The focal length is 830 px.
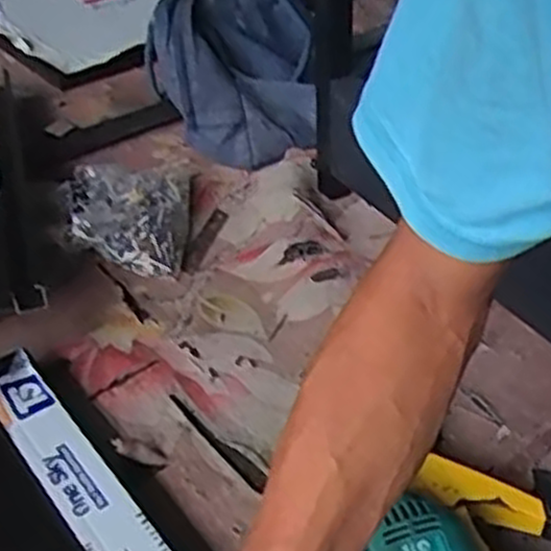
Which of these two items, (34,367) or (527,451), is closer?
(527,451)

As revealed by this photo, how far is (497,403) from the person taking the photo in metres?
0.609

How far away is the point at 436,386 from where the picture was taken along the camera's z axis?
40.3cm

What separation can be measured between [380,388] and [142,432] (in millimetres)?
268

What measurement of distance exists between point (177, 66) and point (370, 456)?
59.6 centimetres

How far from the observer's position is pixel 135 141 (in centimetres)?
93.4

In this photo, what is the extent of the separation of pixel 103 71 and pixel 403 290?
30.25 inches

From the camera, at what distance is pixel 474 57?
30.8 centimetres

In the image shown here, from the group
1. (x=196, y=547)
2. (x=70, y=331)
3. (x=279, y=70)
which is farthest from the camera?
(x=279, y=70)

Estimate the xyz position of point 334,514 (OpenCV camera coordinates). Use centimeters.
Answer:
(2.7, 11.0, 37.9)

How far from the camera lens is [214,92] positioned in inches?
34.28

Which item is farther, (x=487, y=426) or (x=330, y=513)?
(x=487, y=426)

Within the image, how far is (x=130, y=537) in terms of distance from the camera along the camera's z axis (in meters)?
0.516

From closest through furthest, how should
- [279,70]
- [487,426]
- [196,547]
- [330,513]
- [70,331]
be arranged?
[330,513]
[196,547]
[487,426]
[70,331]
[279,70]

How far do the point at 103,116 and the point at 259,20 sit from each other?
21.0cm

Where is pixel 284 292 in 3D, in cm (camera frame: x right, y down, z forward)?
(0.8, 1.5, 71.8)

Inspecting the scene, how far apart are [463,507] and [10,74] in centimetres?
79.2

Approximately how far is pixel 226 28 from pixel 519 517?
2.092 ft

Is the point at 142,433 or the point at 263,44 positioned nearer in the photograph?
the point at 142,433

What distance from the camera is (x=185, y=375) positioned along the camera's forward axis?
65.4cm

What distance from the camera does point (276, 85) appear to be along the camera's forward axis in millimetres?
895

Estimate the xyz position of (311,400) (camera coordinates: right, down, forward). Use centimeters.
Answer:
(1.8, 6.0, 39.8)

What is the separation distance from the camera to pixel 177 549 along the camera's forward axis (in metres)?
0.531
